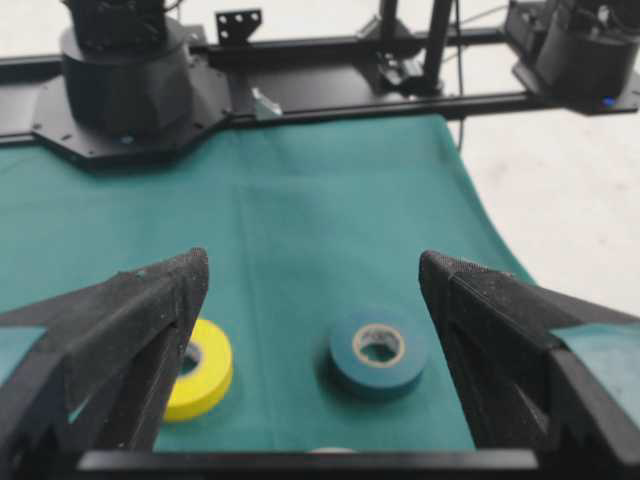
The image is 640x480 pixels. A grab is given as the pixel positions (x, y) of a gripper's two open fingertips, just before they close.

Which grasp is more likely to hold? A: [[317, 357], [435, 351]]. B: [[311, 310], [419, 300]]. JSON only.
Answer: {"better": "A", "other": "misses"}

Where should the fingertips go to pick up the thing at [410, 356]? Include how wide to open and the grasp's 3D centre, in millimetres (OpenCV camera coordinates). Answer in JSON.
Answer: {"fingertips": [[318, 343], [437, 366]], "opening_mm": 90, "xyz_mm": [49, 90, 477]}

